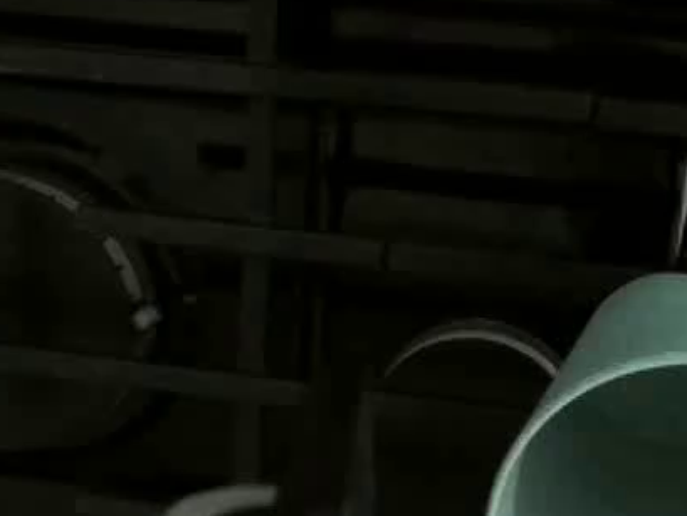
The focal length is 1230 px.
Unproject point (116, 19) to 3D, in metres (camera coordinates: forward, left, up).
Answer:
(0.420, 0.074, 0.079)

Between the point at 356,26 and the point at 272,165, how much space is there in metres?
0.056

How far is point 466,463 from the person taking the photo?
0.419m

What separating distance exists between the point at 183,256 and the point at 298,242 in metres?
0.079

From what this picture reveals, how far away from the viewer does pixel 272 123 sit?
1.277 feet

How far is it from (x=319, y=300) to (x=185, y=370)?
2.05 inches

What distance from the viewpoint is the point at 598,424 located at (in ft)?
1.283

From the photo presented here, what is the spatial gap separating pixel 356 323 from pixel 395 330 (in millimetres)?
14

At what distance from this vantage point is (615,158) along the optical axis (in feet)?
1.317

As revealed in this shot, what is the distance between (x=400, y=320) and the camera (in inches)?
17.10

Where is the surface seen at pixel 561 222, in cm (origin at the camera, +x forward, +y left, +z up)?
(41.3, -7.4, 1.2)

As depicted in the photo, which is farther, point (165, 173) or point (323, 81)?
point (165, 173)

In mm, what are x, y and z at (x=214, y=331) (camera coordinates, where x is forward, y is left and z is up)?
(457, 46, -27)

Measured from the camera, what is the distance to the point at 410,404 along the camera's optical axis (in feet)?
1.330

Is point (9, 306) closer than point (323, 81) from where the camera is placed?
No

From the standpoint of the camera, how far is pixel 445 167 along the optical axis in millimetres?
417

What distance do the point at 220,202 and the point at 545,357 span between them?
0.421ft

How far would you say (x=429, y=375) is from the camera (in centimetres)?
43.1

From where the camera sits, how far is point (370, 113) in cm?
41.6

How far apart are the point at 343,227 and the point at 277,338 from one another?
45mm

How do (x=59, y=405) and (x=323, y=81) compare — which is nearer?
(x=323, y=81)
